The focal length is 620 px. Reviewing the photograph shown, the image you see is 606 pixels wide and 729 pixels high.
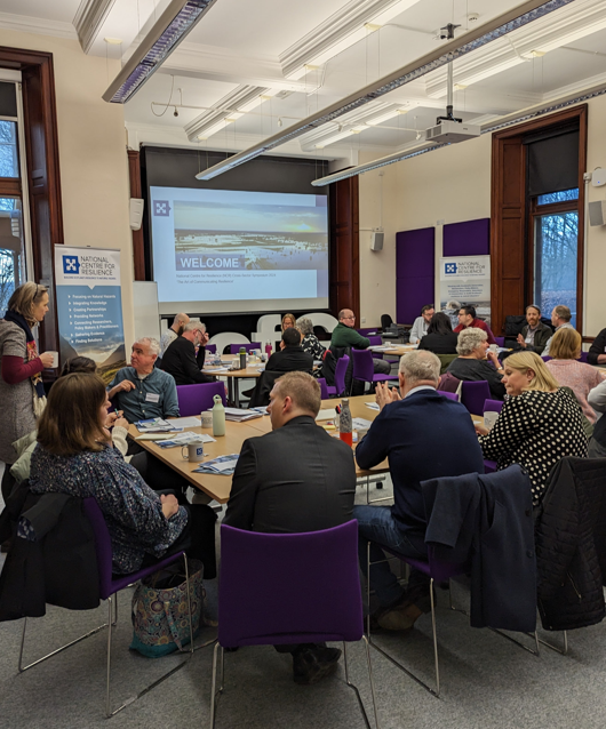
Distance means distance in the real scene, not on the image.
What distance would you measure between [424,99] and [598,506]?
24.6ft

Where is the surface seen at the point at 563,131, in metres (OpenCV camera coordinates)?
(3.85, -3.44, 9.20)

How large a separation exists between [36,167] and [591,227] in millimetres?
7148

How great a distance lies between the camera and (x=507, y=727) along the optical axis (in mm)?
2268

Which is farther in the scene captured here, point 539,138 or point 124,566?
point 539,138

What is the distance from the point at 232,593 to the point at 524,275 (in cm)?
936

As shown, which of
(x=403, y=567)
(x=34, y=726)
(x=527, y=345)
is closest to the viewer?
(x=34, y=726)

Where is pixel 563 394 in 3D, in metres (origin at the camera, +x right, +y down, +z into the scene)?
(1.24, 0.14, 2.95)

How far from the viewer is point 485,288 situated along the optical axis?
10.8m

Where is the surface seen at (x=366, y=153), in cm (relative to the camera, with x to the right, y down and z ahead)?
(128, -424, 1249)

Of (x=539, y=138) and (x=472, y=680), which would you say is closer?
(x=472, y=680)

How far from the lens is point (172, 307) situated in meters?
11.6

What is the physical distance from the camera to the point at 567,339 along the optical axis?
4.23 metres

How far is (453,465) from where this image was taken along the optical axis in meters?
2.61

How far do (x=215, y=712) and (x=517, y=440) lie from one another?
5.68 ft

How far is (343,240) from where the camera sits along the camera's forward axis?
12656 millimetres

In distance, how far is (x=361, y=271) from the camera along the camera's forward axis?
12.7 metres

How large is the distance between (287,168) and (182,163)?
6.98 ft

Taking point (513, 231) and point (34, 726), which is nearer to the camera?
point (34, 726)

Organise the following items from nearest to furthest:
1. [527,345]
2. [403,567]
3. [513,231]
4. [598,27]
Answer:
[403,567] → [598,27] → [527,345] → [513,231]

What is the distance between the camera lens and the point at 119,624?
10.0 feet

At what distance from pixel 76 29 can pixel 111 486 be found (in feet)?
18.7

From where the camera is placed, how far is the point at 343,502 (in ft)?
7.49
